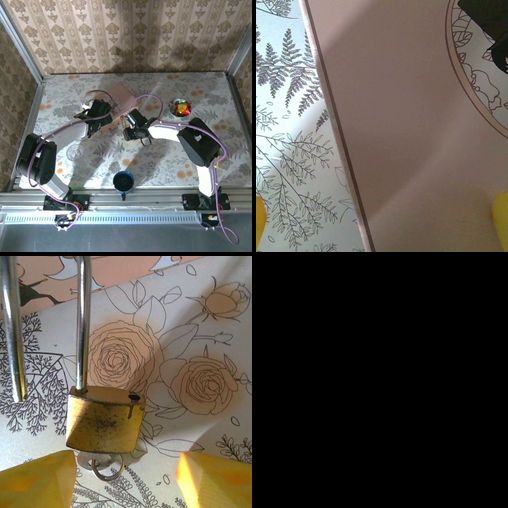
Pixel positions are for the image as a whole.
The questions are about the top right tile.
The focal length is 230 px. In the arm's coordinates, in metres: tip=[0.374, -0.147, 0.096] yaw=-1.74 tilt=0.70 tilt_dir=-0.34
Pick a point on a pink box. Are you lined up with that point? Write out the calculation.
Pink box: pixel (418, 99)
Going straight down, the gripper lands at: (375, 203)
Error right in the picture ≈ 0.020 m
Error up in the picture ≈ 0.048 m
Picture right, in the arm's axes = (cos(yaw), sin(yaw)) = (cos(-1.74), sin(-1.74)) = (-0.168, -0.986)
Picture up, in the arm's axes = (-sin(yaw), cos(yaw)) = (0.986, -0.168)
Move = error right × picture right + error up × picture up = 0.020 × (-0.168, -0.986) + 0.048 × (0.986, -0.168) = (0.044, -0.028) m
New position = tip + move = (0.374, -0.147) + (0.044, -0.028) = (0.418, -0.175) m
Distance to move = √(0.044² + (-0.028)²) = 0.052 m
Lined up (within 0.02 m)? 0.052 ≥ 0.02, so no
